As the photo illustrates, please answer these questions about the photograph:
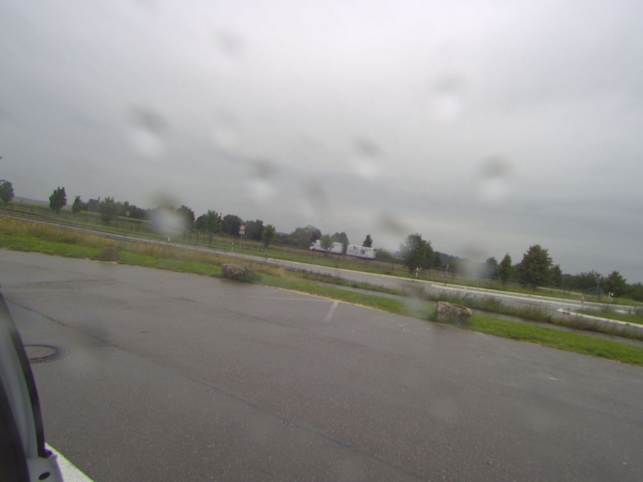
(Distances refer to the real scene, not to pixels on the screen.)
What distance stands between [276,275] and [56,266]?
25.5 feet

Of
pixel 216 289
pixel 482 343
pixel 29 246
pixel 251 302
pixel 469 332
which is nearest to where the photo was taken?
pixel 482 343

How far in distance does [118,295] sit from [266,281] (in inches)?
222

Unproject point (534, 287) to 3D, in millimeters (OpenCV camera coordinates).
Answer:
(26088, 5518, 48159)

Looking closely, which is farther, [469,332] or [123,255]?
[123,255]

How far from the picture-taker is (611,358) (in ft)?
25.3

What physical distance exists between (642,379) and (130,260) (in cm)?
1400

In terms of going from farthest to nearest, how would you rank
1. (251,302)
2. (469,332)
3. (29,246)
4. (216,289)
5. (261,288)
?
1. (29,246)
2. (261,288)
3. (216,289)
4. (251,302)
5. (469,332)

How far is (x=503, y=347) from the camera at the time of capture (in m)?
7.44

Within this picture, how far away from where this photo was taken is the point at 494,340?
8.05 metres

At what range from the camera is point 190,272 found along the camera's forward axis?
13.1 m

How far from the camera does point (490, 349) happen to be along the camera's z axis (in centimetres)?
719

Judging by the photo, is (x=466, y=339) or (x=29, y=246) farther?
(x=29, y=246)

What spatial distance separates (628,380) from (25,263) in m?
13.6

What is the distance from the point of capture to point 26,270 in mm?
9679

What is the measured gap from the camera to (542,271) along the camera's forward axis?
4822 centimetres

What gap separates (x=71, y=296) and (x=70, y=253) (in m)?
6.91

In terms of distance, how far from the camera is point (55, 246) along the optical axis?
14.3 metres

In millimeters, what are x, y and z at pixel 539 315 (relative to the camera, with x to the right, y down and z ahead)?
(11339, 3702, 20368)

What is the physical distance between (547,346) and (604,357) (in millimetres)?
984

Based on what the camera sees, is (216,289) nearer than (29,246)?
Yes

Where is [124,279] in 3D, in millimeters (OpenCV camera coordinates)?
(-4984, 939, 10086)

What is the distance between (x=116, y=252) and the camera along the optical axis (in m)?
13.6
